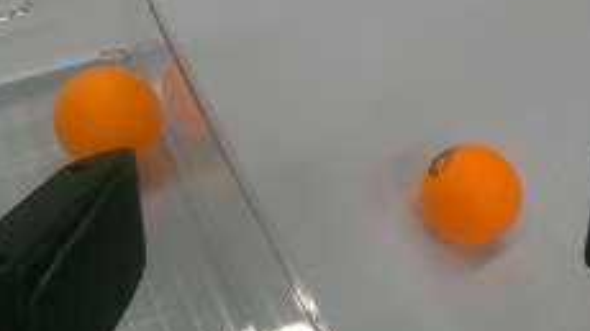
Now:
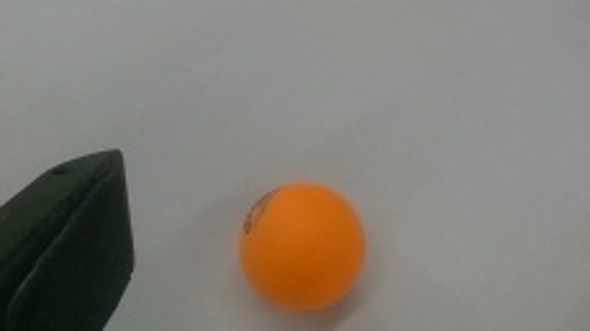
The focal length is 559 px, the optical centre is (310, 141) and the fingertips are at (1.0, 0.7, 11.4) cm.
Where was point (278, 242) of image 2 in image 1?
[458, 189]
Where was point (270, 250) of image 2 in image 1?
[454, 192]
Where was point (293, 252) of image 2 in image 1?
[472, 195]
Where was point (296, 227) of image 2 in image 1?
[472, 179]
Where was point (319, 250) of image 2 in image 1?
[491, 196]
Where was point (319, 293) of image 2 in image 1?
[485, 232]
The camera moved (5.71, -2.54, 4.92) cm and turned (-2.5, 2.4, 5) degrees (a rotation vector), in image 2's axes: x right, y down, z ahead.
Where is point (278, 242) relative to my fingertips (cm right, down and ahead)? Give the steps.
Match in image 1: (458, 189)
Lens distortion: small
Without the rotation = (458, 189) rotated by (2.5, -2.4, -5) degrees = (435, 152)
Shift in x = 435 - 278 = 157 px
Pixels from centre = 435 - 310 = 125 px
Depth = (focal length × move right - pixels from centre × move ahead) / shift = (559 × 5.71 - 125 × 4.92) / 157 = (3191.89 - 615) / 157 = 2576.89 / 157 = 16.4 cm
Right of the camera = (x - centre x) × depth / focal length = (278 - 310) × 16.4 / 559 = -0.9 cm
Down from the camera = (y - centre y) × depth / focal length = (242 - 141) × 16.4 / 559 = 3.0 cm
Offset = (right, down, depth) - fingertips = (-0.9, 3.0, 16.4) - (1.0, 0.7, 11.4) = (-1.9, 2.3, 5.0) cm
Is that point where the fingertips would close? no
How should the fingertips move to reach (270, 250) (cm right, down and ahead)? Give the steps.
Match in image 1: (454, 192)
Lens distortion: small
Without the rotation = (454, 192) rotated by (2.5, -2.4, -5) degrees = (432, 156)
Shift in x = 432 - 270 = 162 px
Pixels from centre = 432 - 310 = 122 px
Depth = (focal length × move right - pixels from centre × move ahead) / shift = (559 × 5.71 - 122 × 4.92) / 162 = (3191.89 - 600.24) / 162 = 2591.65 / 162 = 16.0 cm
Right of the camera = (x - centre x) × depth / focal length = (270 - 310) × 16.0 / 559 = -1.1 cm
Down from the camera = (y - centre y) × depth / focal length = (250 - 141) × 16.0 / 559 = 3.1 cm
Offset = (right, down, depth) - fingertips = (-1.1, 3.1, 16.0) - (1.0, 0.7, 11.4) = (-2.1, 2.4, 4.6) cm
Is that point where the fingertips would close? no
